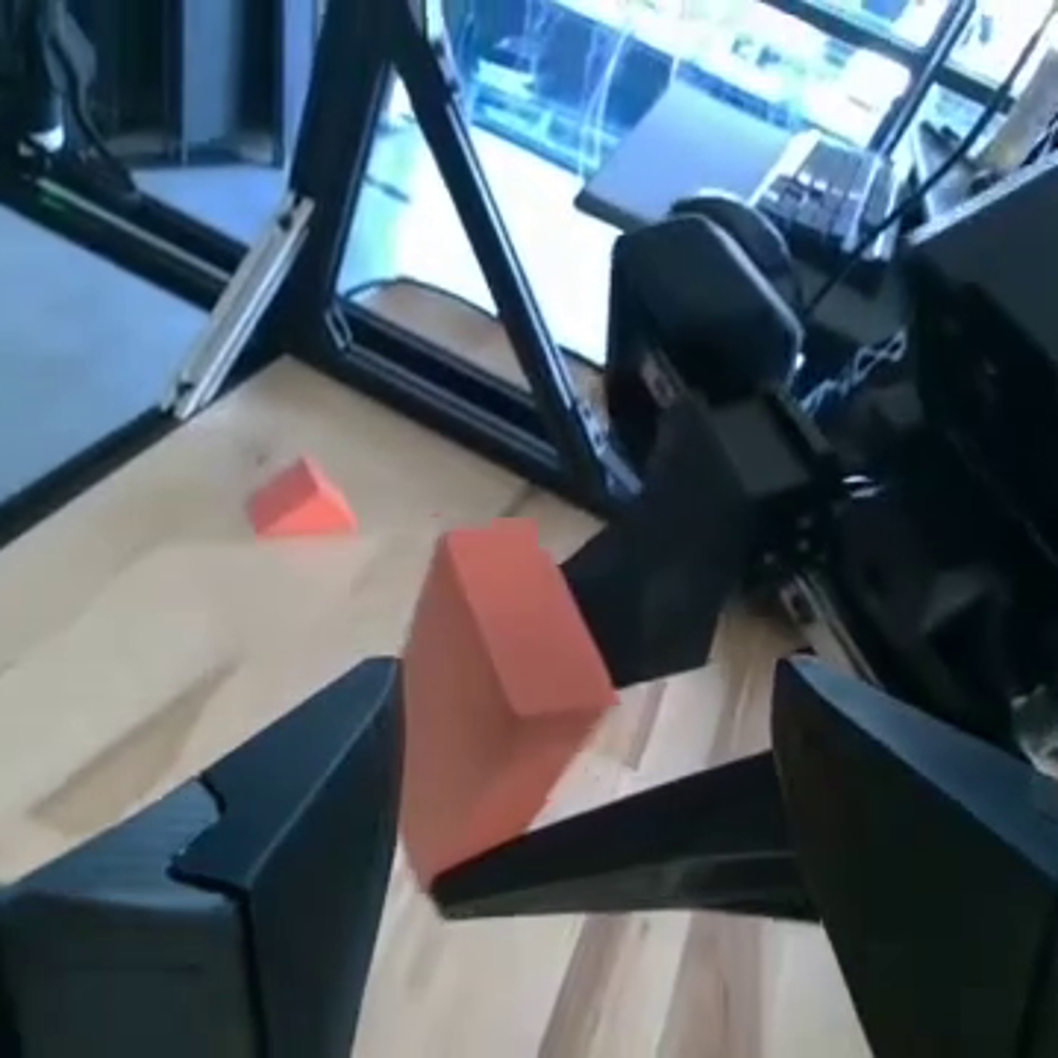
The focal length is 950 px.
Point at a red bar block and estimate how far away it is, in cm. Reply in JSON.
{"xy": [506, 674], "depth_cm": 11.9}
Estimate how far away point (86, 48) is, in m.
0.648
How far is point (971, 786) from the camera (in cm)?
7.3
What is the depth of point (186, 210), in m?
0.687
